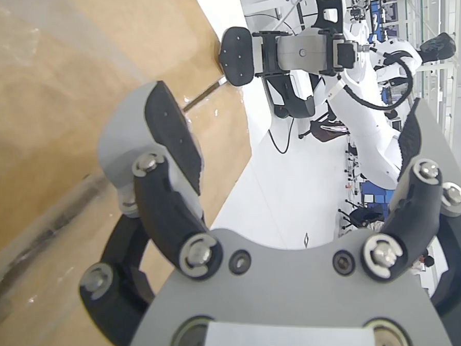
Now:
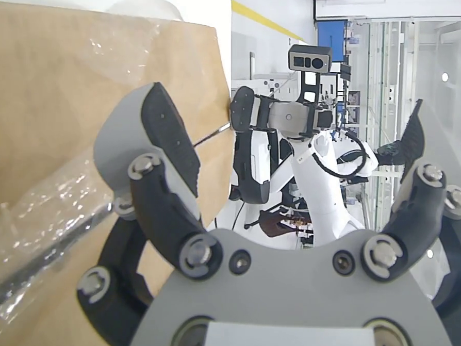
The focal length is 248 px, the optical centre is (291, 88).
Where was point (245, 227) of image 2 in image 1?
[300, 137]
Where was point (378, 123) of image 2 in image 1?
[419, 16]
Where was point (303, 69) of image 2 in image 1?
out of view
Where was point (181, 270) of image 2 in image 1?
on the gripper
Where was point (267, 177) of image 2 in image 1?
[310, 92]
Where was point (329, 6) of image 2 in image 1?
out of view
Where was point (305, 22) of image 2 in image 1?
out of view
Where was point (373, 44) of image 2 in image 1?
out of view
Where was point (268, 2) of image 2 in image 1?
out of view
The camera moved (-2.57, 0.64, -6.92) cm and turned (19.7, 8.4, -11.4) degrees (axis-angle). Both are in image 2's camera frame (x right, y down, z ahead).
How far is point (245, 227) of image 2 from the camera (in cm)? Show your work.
Same point in image 1: (300, 137)
Lens distortion: small
Corrected for the turn = (300, 137) rotated by (-19.7, -8.4, 11.4) degrees = (241, 234)
Parallax in y = 234 - 227 = 7 px, too small to triangulate
Estimated depth ~ 238.2 cm
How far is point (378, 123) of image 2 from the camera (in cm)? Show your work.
Same point in image 1: (419, 16)
Lens distortion: small
Corrected for the turn = (419, 16) rotated by (-19.7, -8.4, 11.4) degrees = (376, 125)
Parallax in x = 376 - 378 = -2 px, too small to triangulate
Estimated depth ~ 642.7 cm
